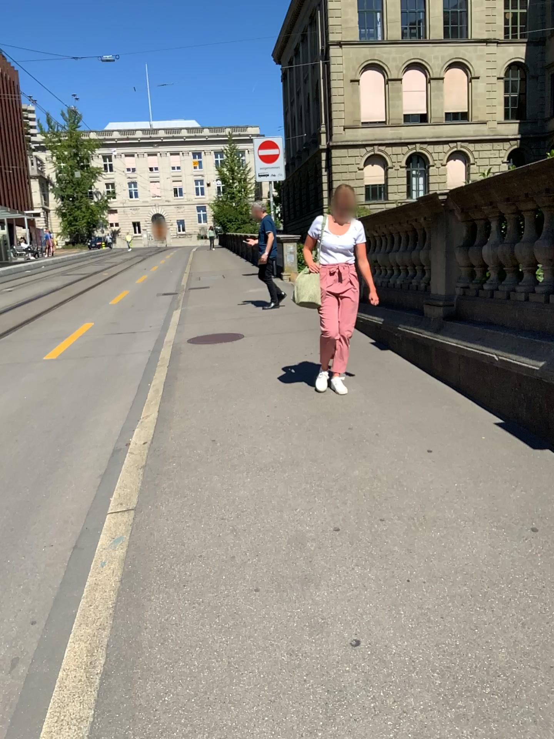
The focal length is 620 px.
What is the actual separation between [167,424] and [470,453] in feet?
7.00

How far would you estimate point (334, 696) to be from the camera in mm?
1840

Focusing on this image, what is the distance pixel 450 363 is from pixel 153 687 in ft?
11.7

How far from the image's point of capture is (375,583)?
238 centimetres

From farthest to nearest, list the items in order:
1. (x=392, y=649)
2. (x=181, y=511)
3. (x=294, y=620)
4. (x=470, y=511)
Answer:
(x=181, y=511) > (x=470, y=511) > (x=294, y=620) > (x=392, y=649)

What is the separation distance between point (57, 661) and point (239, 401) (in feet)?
9.39

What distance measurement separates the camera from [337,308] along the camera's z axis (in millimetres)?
4871

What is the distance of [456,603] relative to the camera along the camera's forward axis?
2.21 metres

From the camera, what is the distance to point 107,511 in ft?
10.6

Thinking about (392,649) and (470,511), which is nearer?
(392,649)

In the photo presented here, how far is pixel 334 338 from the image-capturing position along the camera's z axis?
494 centimetres

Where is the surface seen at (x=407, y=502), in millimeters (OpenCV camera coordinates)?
(630, 661, 3018)

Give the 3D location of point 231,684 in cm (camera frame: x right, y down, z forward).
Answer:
(-15, 99, 192)

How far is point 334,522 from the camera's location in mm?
2877

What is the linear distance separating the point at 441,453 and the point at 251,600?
66.3 inches

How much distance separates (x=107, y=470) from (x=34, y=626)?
1.33m

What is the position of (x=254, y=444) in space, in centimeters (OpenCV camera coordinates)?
(-16, 50, 399)

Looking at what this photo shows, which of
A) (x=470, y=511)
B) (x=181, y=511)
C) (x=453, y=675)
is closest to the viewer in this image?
(x=453, y=675)

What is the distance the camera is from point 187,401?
498 cm

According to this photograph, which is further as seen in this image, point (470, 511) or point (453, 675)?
point (470, 511)

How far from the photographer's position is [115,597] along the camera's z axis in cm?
245

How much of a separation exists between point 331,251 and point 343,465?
197cm
